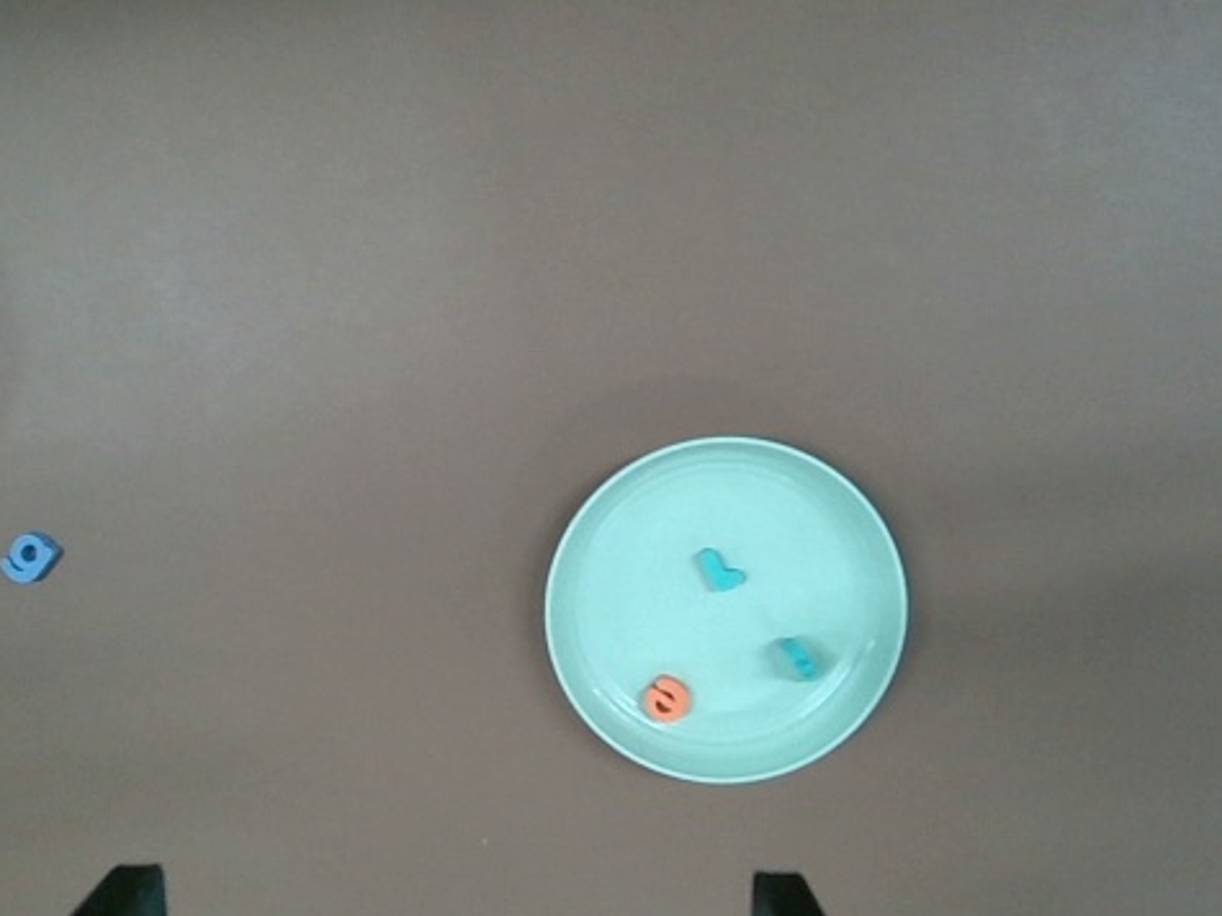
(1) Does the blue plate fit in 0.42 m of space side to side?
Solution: Yes.
